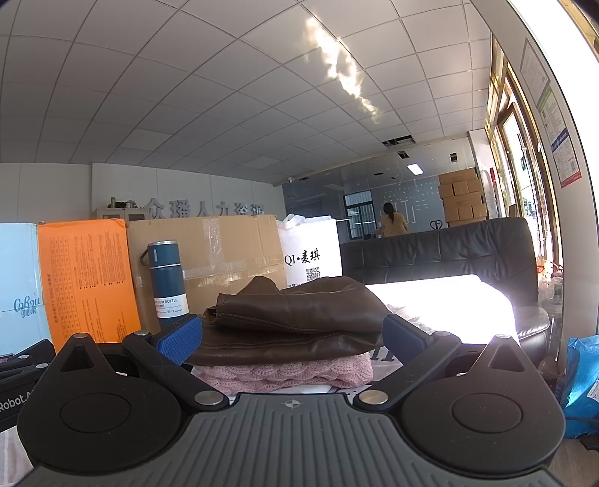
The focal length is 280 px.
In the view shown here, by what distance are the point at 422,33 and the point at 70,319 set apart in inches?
110.61

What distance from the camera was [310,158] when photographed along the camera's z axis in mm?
4651

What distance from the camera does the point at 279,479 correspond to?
35mm

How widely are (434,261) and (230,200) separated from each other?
441.0cm

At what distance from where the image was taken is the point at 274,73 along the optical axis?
2240 millimetres

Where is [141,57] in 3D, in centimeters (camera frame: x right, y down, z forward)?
(-118.5, -152.9, 160.9)

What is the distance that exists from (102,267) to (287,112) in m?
3.12

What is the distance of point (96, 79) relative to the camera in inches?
64.84

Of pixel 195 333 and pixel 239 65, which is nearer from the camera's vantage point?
pixel 195 333

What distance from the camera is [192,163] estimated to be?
13.617 feet

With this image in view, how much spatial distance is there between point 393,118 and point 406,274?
2.89 meters

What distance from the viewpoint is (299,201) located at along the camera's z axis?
19.518 feet

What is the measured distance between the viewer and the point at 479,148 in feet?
11.56

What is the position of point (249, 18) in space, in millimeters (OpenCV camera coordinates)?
(-286, -1657, 1491)

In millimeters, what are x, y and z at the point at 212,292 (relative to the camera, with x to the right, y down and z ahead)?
(-163, 91, 571)

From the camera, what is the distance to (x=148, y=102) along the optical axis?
2.27 m

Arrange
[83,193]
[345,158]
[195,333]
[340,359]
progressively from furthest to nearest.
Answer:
1. [345,158]
2. [83,193]
3. [340,359]
4. [195,333]

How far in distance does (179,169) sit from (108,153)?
4.594 feet

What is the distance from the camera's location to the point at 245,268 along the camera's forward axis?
638mm

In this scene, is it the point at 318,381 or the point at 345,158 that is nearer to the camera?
the point at 318,381

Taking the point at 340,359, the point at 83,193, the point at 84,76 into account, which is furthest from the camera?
the point at 83,193

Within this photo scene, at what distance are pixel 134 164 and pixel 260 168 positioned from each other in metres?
2.24

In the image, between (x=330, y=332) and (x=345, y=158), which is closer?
(x=330, y=332)
